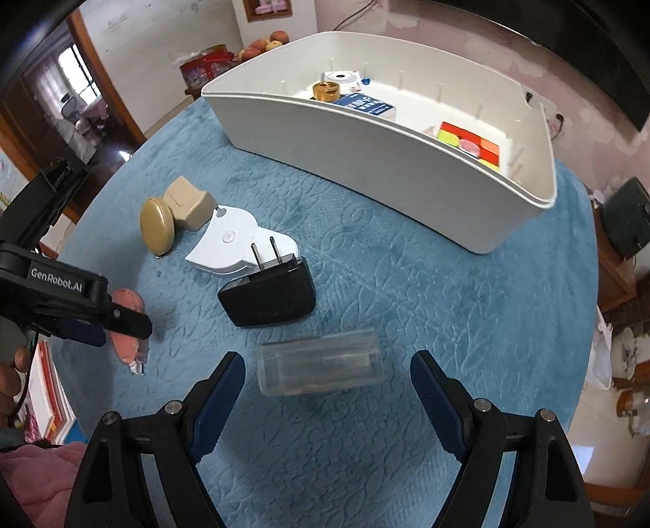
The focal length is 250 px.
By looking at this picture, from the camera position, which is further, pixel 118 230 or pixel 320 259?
pixel 118 230

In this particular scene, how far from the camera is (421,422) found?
0.134 m

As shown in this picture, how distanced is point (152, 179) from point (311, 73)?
0.851 feet

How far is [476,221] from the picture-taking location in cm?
14.3

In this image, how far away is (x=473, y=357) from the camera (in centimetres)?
14.5

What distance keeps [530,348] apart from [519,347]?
1.3cm

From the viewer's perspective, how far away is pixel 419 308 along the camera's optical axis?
6.29 inches

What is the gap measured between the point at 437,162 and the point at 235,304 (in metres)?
0.147

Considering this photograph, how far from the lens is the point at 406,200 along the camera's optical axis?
0.556ft

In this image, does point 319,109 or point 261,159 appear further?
point 261,159

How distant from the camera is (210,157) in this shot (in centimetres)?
22.9

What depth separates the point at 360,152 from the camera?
0.153 metres

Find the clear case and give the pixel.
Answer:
[320, 361]

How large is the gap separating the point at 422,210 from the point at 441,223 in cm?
1.7

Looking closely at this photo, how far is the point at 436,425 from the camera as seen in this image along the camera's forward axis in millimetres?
80

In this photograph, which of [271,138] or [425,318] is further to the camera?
[271,138]

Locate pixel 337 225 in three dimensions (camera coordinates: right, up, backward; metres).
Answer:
(0.006, 0.047, -0.186)

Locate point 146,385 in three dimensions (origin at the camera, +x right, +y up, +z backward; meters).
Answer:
(-0.145, -0.078, -0.148)
